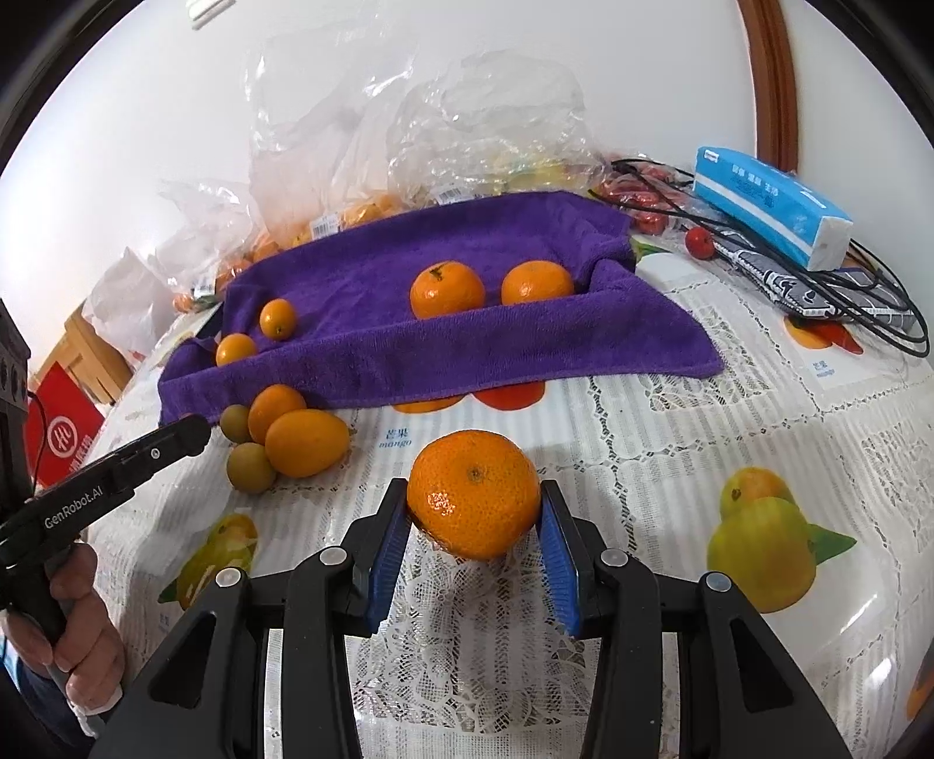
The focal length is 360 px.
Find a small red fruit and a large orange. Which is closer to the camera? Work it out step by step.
Small red fruit: pixel (699, 241), depth ≈ 22.9 cm
Large orange: pixel (474, 496), depth ≈ 10.0 cm
Depths: 10.0 < 22.9
Closer to the camera: large orange
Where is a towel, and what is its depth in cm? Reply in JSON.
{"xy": [358, 349], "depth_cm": 17.2}
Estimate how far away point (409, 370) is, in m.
0.177
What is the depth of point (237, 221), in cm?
29.4
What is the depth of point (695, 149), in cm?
36.5
